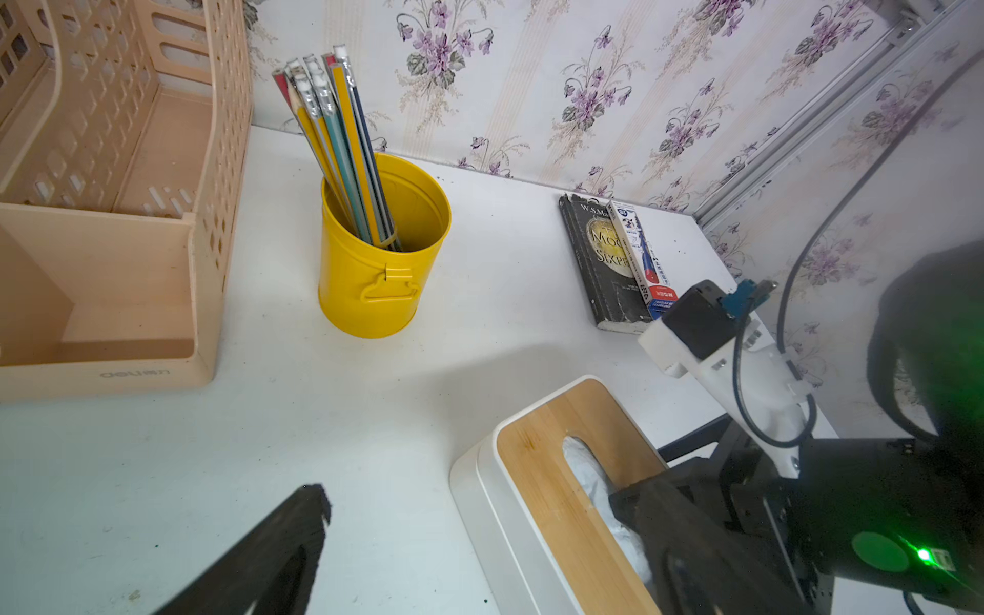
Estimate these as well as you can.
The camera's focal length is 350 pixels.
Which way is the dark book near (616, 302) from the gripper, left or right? Right
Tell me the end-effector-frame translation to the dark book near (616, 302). Right by 171 millimeters, down by 114 millimeters, forward by 340 millimeters
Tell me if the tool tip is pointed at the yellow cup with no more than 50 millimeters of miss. No
